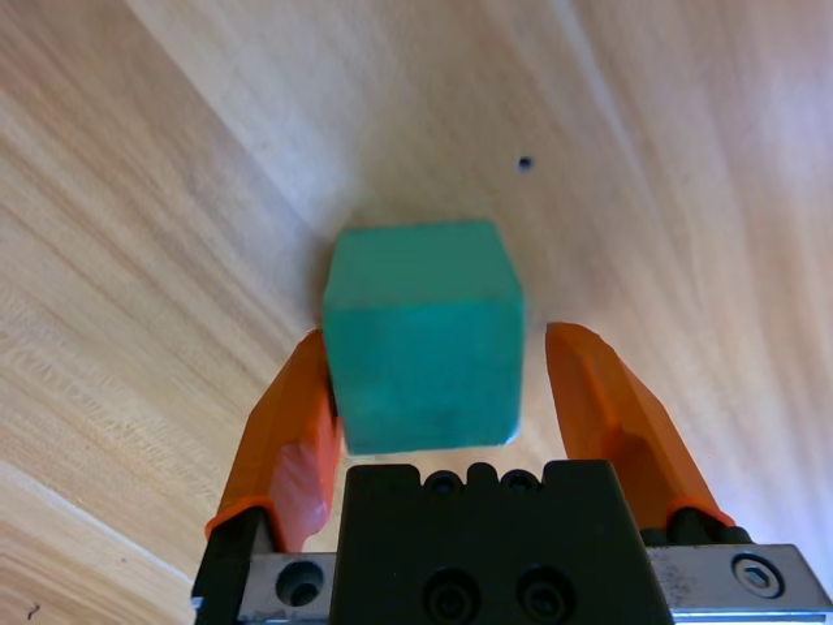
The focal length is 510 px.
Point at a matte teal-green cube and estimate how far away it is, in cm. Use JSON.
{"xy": [423, 300], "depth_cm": 10.0}
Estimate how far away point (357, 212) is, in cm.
13.1
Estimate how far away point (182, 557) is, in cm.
20.4
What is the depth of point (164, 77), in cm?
11.3
